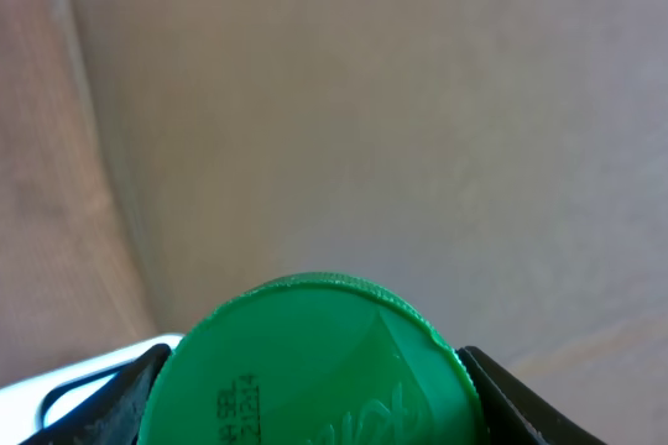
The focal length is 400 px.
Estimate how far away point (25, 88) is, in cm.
37.1
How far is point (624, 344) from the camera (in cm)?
19.2
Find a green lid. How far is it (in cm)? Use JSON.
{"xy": [314, 365], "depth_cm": 7.3}
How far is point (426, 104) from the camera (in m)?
0.25
